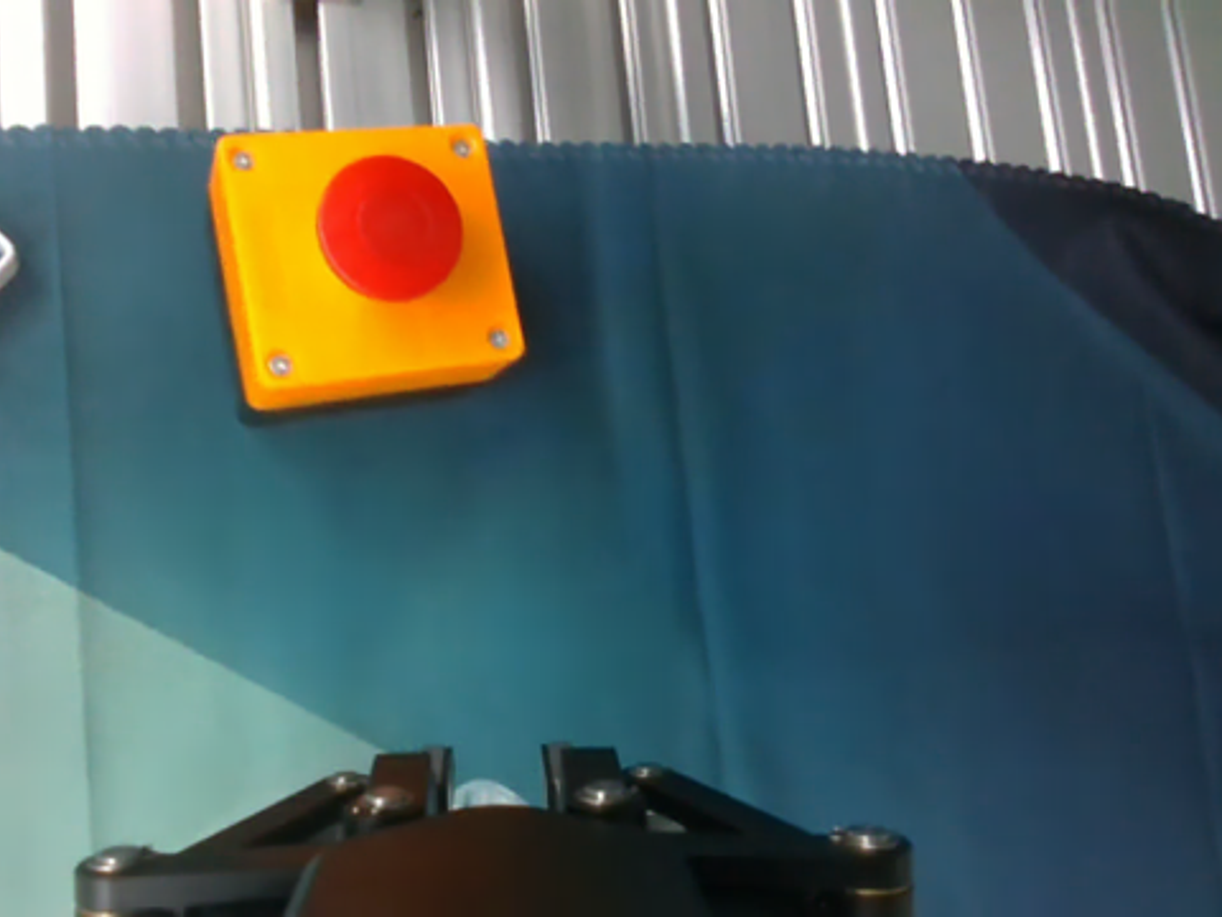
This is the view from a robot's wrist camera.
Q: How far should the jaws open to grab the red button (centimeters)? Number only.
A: 3.8
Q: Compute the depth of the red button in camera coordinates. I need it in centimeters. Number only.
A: 30.5
